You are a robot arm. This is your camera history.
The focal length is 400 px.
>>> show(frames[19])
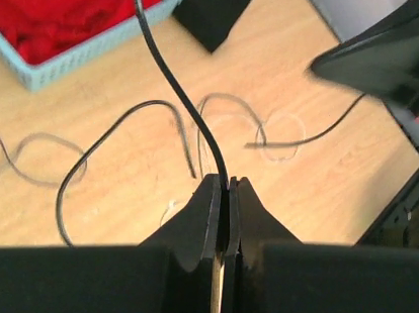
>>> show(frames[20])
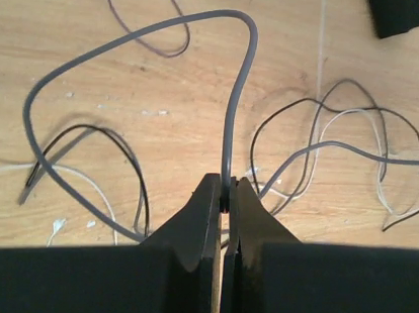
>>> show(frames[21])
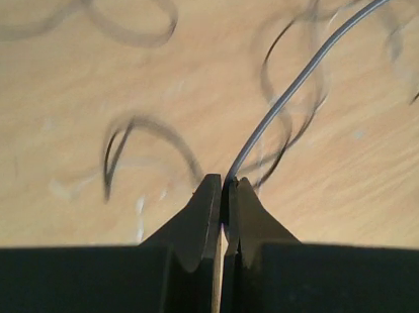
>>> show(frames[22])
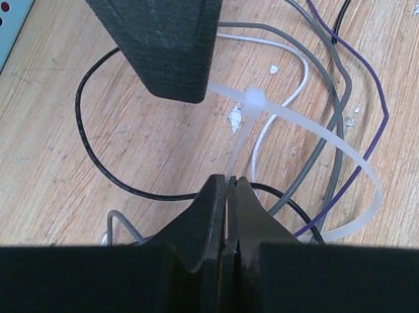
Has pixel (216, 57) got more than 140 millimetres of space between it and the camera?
Yes.
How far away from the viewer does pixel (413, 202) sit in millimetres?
About 168 millimetres.
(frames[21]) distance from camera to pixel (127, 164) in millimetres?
About 383 millimetres.
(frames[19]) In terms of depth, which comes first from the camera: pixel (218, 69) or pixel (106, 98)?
Pixel (106, 98).
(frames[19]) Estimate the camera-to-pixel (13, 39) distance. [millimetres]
About 512 millimetres.
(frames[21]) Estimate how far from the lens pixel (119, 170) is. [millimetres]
About 380 millimetres.
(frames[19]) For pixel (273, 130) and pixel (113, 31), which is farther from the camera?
Pixel (273, 130).
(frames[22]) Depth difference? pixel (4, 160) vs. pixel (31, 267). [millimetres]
About 276 millimetres.
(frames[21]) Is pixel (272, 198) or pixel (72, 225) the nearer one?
Pixel (72, 225).
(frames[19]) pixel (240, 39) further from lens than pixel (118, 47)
Yes.
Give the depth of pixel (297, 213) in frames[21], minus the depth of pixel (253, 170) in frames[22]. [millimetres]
226 millimetres.
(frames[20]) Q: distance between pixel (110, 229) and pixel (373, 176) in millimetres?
About 323 millimetres.
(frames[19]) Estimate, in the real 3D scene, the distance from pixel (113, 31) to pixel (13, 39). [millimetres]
About 127 millimetres.
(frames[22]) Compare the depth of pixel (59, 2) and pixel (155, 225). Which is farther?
Pixel (59, 2).
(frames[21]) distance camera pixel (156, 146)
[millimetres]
About 394 millimetres.
